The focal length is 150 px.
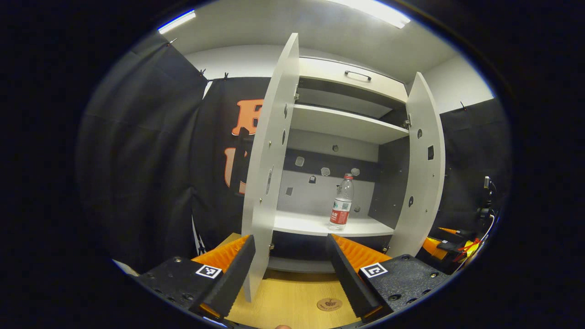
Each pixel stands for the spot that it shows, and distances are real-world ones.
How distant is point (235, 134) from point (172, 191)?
1.933 ft

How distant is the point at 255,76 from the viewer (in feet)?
3.20

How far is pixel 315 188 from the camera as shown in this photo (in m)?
0.70

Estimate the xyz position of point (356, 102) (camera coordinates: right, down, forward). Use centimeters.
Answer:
(30.5, -34.5, 57.7)

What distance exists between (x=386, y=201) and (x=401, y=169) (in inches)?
7.02

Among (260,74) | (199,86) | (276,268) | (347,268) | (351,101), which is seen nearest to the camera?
(347,268)

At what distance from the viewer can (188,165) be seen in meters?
0.79

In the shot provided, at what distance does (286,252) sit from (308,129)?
65.5cm

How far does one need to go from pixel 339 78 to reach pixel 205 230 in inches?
50.94

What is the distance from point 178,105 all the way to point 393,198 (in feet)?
4.31

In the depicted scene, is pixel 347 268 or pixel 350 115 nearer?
pixel 347 268

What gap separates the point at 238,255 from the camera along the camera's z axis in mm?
95

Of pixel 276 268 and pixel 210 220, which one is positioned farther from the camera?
pixel 210 220

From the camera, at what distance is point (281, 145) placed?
0.34m

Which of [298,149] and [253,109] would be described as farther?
[253,109]

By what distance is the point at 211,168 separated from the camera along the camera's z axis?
888 mm

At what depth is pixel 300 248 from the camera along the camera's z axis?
56.2 centimetres

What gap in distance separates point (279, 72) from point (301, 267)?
2.084 feet

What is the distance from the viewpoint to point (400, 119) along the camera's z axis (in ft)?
1.62

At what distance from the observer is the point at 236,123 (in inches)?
35.62

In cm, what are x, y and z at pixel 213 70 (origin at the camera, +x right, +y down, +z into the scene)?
(-74.6, -104.7, 94.7)

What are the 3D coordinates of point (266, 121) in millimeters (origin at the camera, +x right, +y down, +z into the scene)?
(-35, -70, 189)

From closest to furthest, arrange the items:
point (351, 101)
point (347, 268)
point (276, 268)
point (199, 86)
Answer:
point (347, 268) → point (276, 268) → point (351, 101) → point (199, 86)
